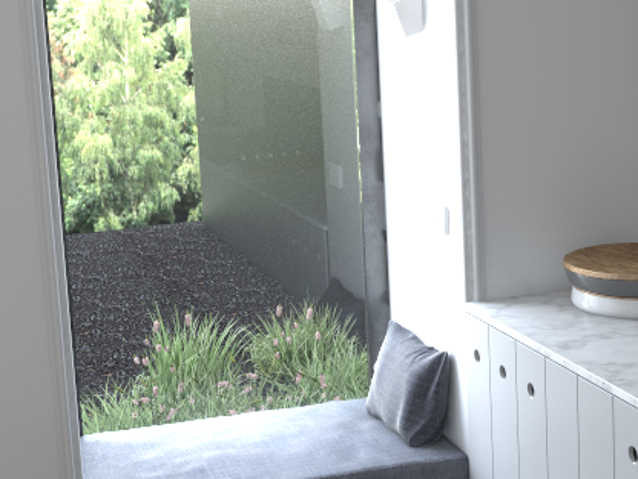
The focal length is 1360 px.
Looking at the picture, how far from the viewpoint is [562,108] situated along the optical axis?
360 cm

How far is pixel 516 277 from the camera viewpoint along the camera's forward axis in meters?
3.65

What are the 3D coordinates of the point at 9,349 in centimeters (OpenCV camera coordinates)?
(-75, 27, 327)

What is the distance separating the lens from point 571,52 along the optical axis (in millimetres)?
3580

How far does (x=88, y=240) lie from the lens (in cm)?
388

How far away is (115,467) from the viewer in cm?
370

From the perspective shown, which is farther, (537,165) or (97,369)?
(97,369)

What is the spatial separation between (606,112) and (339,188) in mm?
844

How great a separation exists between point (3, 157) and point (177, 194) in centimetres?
83

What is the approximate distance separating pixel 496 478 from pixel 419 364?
16.0 inches

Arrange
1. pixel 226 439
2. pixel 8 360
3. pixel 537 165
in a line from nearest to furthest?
pixel 8 360
pixel 537 165
pixel 226 439

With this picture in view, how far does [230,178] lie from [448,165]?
70cm

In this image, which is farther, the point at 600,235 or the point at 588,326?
the point at 600,235

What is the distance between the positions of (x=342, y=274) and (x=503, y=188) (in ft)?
2.39

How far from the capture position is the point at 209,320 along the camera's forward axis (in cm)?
404

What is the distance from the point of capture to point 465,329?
11.9 feet

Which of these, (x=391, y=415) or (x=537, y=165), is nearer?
(x=537, y=165)

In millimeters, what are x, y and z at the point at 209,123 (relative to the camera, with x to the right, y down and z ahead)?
(-321, -338, 3931)

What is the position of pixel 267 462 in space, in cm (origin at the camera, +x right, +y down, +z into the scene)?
(-14, 60, 369)

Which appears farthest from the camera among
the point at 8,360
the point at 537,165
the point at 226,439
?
the point at 226,439

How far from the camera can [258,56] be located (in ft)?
12.9

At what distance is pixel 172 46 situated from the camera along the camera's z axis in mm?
3858

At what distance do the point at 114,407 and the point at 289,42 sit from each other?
1193 millimetres
